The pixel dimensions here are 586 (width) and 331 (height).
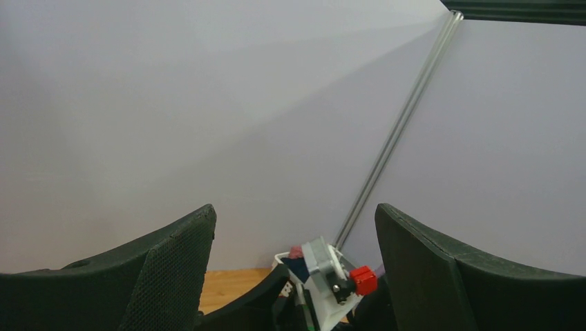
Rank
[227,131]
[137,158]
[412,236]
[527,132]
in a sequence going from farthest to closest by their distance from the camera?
1. [527,132]
2. [227,131]
3. [137,158]
4. [412,236]

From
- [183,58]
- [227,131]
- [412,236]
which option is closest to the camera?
[412,236]

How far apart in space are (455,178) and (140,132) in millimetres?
799

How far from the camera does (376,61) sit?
0.82 meters

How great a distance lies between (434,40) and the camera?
0.91 meters

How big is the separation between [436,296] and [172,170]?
2.086ft

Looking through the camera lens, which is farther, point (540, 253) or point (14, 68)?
point (540, 253)

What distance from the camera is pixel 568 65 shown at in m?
0.69

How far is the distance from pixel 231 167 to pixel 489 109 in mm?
702

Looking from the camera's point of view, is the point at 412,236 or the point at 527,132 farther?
the point at 527,132

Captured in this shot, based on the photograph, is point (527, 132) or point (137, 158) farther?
point (527, 132)

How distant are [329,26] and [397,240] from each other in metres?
0.68

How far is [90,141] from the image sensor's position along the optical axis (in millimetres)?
534

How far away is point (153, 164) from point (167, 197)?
89mm

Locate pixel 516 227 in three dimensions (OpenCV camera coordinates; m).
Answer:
(0.529, 0.142, 0.715)

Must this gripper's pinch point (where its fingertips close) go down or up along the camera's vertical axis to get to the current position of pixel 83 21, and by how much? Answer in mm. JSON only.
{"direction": "up", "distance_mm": 246}

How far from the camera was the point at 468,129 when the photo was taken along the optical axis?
32.75 inches

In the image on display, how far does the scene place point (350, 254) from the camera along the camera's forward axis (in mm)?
1061

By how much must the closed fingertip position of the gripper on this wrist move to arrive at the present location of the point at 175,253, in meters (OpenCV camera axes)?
(-0.038, 0.008, -0.056)

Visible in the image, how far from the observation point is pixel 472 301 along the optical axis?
2.81 inches

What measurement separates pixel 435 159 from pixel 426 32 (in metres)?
0.38

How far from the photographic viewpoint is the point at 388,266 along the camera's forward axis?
129 mm

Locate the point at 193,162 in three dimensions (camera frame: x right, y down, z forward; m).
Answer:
(-0.231, -0.014, 0.660)

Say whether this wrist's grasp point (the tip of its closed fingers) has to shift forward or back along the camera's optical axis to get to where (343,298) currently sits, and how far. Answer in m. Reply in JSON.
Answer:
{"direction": "forward", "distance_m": 0.098}

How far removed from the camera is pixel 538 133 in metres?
0.71

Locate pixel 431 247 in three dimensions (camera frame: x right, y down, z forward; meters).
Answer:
(0.041, 0.025, 0.092)

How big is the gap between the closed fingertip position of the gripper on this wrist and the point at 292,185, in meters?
0.70
